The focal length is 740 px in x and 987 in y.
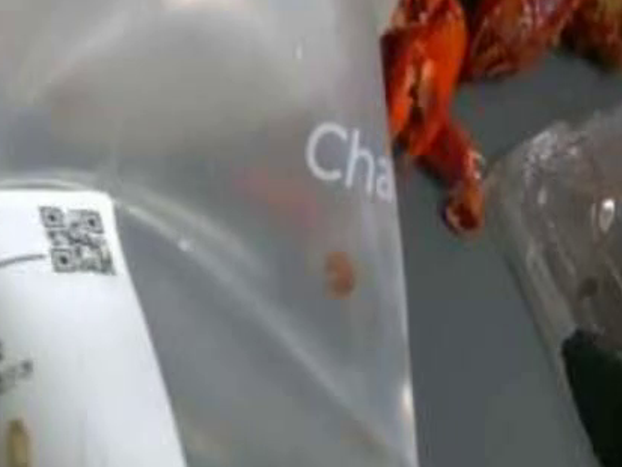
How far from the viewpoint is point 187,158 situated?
110mm

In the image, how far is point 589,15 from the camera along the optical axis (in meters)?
0.263

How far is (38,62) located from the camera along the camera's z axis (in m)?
0.109

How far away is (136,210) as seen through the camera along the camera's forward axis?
106 millimetres

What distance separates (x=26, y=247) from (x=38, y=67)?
23mm

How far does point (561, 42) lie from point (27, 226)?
21.6cm

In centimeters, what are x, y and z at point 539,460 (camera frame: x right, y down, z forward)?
(5.5, 4.2, 18.7)

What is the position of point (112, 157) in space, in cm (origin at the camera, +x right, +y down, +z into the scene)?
(-3.0, -0.9, 10.8)

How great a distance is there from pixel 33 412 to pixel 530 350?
0.472ft

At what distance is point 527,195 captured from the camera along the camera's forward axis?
0.730 ft

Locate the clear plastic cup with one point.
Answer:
(182,371)

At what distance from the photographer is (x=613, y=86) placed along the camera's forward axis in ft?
0.880

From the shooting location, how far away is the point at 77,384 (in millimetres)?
94

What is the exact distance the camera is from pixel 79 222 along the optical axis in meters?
0.102
